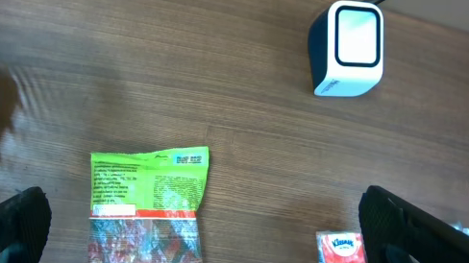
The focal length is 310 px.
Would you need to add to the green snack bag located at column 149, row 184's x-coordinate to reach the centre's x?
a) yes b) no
a
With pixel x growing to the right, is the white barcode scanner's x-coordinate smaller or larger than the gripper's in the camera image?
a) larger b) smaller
a
